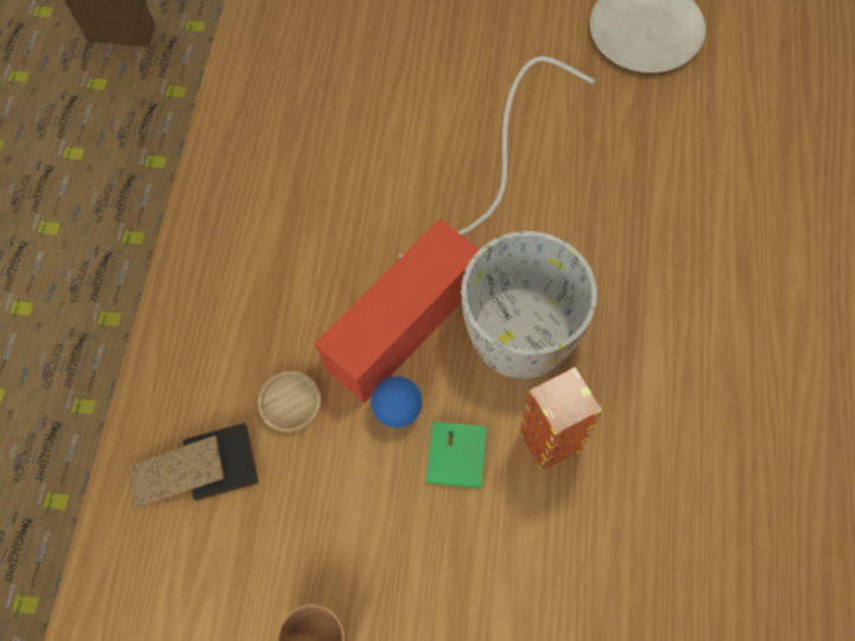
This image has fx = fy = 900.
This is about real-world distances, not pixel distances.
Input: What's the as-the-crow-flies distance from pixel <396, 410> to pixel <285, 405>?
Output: Roughly 13.9 cm.
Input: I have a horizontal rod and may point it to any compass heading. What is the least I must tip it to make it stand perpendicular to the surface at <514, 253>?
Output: Roughly 4°.
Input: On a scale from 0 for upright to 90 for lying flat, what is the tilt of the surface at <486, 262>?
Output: Roughly 3°.
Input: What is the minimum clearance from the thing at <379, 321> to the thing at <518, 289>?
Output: Roughly 0.8 cm.
